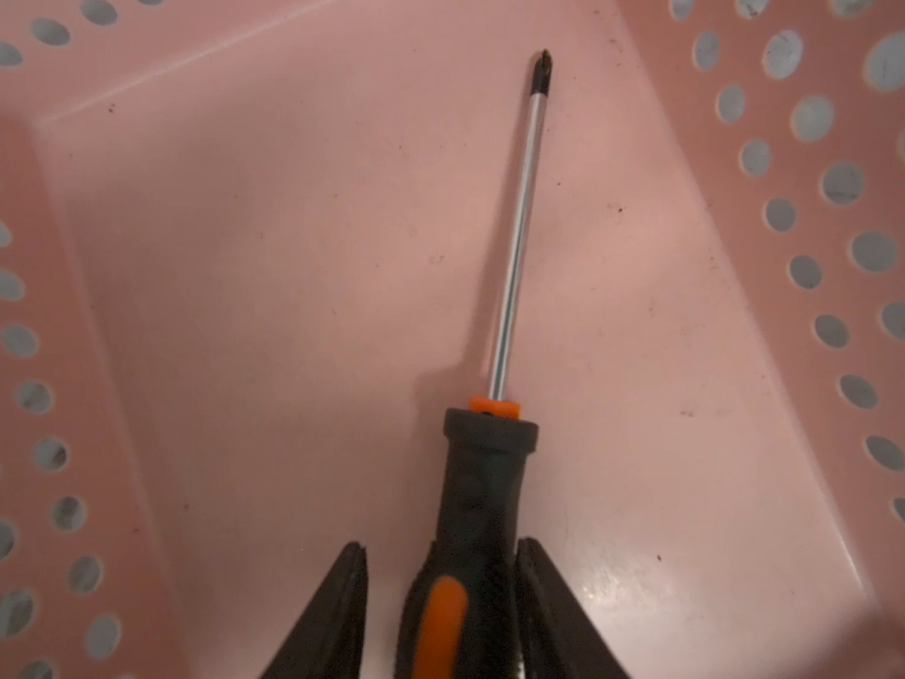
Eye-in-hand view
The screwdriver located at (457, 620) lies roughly 14 millimetres from the fingertips.
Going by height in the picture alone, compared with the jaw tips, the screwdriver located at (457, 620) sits lower.
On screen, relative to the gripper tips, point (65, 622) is lower.
